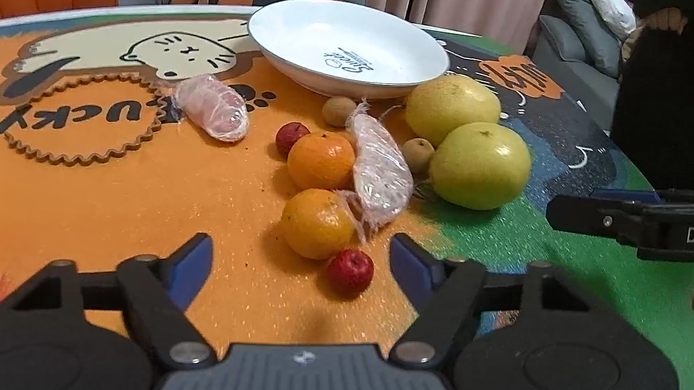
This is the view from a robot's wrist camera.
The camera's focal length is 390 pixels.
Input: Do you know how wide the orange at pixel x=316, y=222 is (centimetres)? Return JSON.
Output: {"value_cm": 3.7}
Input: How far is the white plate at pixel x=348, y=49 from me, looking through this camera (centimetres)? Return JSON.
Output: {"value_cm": 43.3}
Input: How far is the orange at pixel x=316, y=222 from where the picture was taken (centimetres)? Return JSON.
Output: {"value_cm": 20.1}
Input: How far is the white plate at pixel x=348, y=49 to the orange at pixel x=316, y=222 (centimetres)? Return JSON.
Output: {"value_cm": 28.1}
